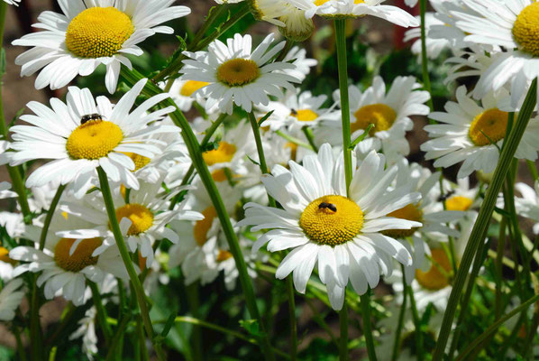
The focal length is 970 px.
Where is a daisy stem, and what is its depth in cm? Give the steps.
Position in the image: (343, 95)
Edge pixels: (340, 19), (347, 192)
Span in pixels = sqrt((347 - 340)^2 + (192 - 19)^2) = 173 px
Actual span: about 6.1 cm
Depth = focal length * actual span / span in pixels = 970 * 6.1 / 173 = 34.2 cm
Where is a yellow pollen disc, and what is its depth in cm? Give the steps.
Position in the image: (98, 32)
Edge pixels: (66, 42), (132, 23)
Span in pixels = sqrt((132 - 66)^2 + (42 - 23)^2) = 69 px
Actual span: about 2.5 cm
Depth = focal length * actual span / span in pixels = 970 * 2.5 / 69 = 35.1 cm
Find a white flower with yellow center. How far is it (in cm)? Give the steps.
Position in the image: (333, 223)
Edge pixels: (245, 205), (420, 225)
Span in pixels = sqrt((420 - 245)^2 + (225 - 205)^2) = 176 px
Actual span: about 6.3 cm
Depth = focal length * actual span / span in pixels = 970 * 6.3 / 176 = 34.7 cm
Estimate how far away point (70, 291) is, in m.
0.38
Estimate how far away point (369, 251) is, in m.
0.33
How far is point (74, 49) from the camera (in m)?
0.35
